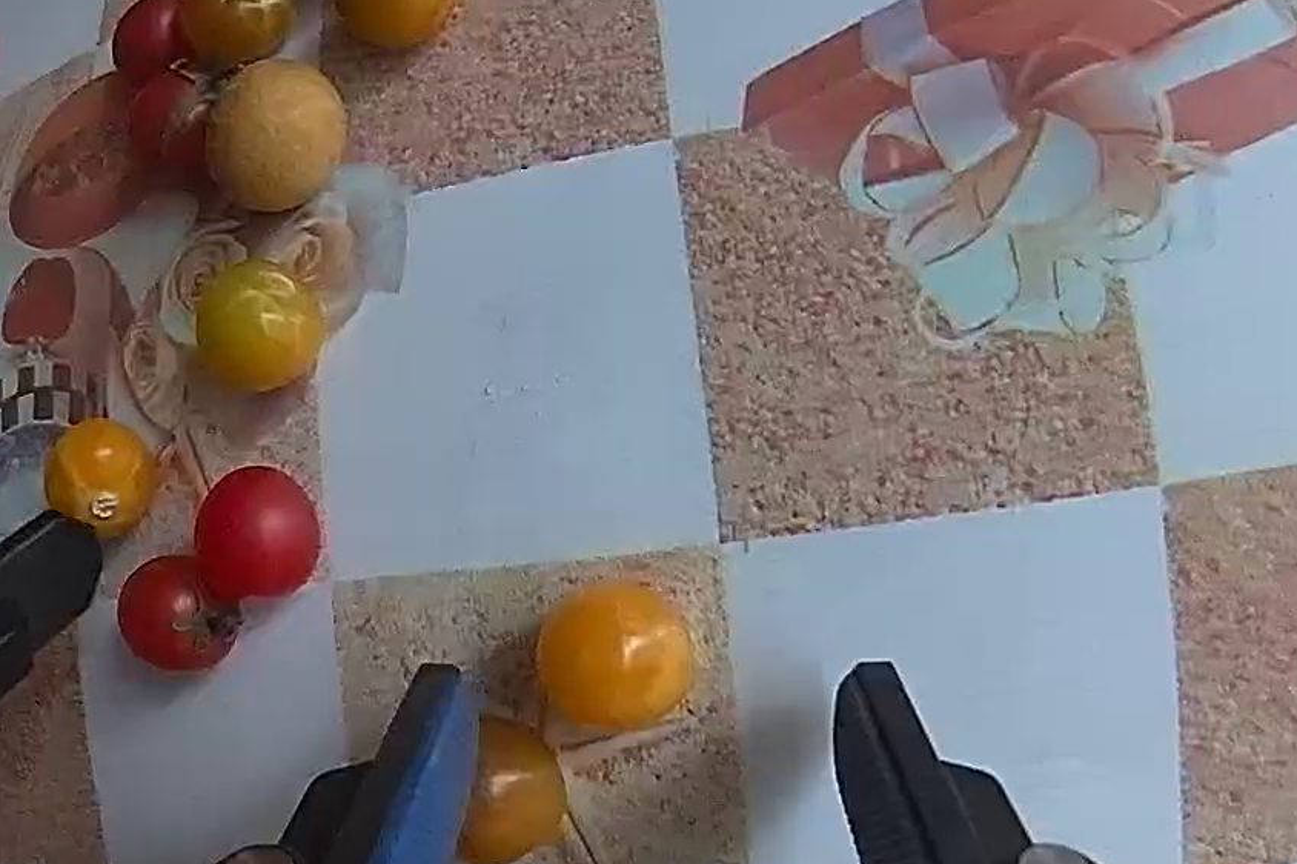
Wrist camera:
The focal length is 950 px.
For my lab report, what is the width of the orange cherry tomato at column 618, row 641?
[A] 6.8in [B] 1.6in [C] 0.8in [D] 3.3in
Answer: [C]
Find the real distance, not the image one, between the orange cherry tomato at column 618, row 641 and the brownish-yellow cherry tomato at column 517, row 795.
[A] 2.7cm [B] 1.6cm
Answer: [A]
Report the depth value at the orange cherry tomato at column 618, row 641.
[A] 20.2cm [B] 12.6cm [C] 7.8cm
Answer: [B]
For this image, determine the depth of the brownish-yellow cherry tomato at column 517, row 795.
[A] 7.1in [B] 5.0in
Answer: [B]
